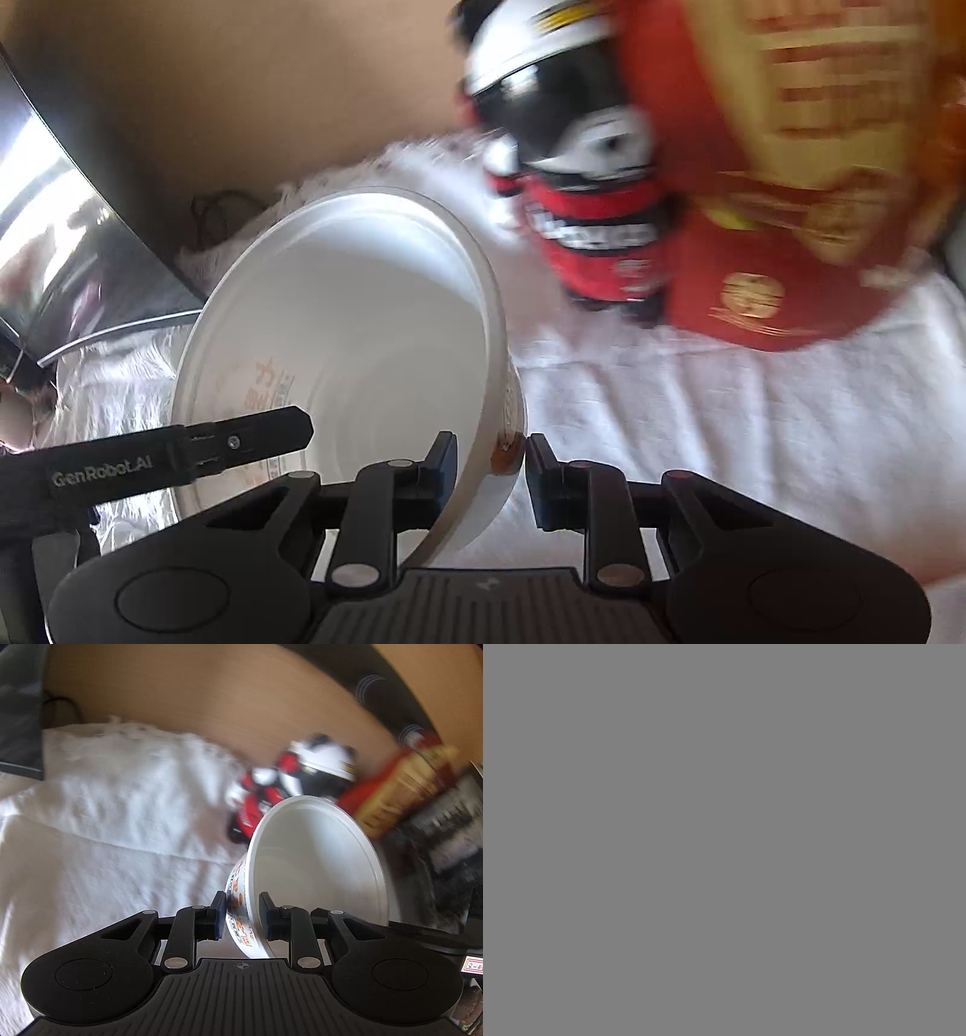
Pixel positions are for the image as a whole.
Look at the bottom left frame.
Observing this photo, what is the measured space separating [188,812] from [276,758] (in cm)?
17.6

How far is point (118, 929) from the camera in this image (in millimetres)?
73

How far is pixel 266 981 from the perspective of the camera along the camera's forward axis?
0.05 m

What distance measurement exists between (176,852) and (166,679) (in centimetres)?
25.8

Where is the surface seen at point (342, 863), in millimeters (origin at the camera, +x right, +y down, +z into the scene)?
(87, 21, 186)

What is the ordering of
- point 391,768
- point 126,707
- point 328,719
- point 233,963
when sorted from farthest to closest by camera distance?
1. point 328,719
2. point 126,707
3. point 391,768
4. point 233,963

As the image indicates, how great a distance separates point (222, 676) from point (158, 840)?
0.26 meters

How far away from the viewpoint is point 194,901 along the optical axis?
322 mm

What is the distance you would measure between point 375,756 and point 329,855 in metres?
0.30

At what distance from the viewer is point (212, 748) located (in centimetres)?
33.1

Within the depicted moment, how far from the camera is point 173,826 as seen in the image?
1.098ft

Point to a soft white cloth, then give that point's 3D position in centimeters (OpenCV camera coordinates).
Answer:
(99,824), at (-20.7, -2.3, 27.6)

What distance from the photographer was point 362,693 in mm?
240

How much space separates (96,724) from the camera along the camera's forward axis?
0.25 metres

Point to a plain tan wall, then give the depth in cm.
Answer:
(211,695), 27.0 cm

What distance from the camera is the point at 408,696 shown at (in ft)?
0.72

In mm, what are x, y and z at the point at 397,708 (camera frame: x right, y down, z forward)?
(240, -207, 244)

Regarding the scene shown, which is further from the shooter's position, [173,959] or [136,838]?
[136,838]
